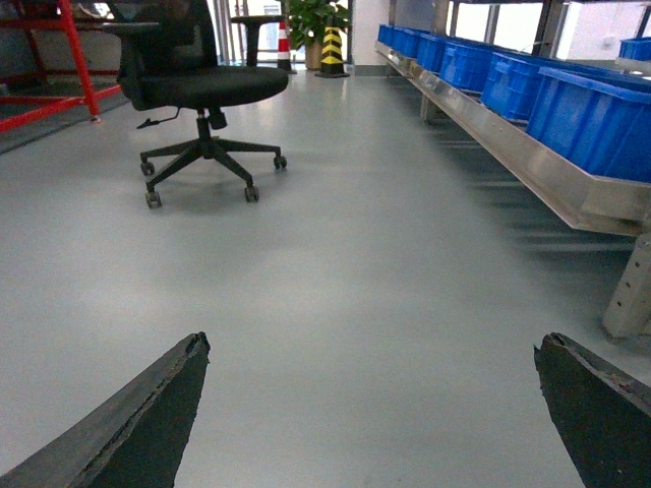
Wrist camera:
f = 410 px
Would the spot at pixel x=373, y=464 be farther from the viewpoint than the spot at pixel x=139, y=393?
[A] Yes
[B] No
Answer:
A
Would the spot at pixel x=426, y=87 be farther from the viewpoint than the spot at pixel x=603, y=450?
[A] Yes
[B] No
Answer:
A
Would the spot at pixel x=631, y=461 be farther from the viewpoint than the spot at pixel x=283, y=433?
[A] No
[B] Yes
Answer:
A
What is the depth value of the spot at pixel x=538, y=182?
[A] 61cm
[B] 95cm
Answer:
B
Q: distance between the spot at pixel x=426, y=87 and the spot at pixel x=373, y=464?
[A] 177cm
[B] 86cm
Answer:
A
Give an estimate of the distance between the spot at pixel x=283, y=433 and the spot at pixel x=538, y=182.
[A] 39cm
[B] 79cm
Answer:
B
